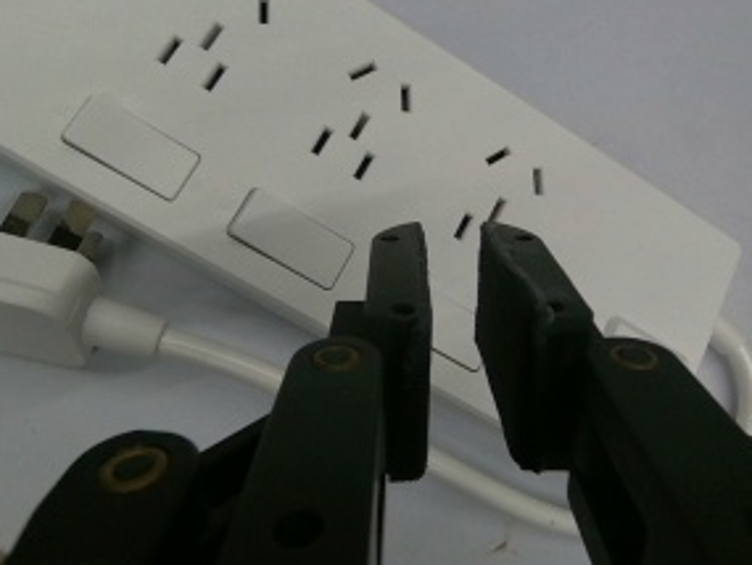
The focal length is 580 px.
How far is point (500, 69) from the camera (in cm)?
19.3
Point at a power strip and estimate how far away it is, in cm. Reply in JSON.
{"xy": [188, 80], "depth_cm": 14.5}
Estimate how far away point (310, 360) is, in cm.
7.5
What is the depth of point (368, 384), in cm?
7.0
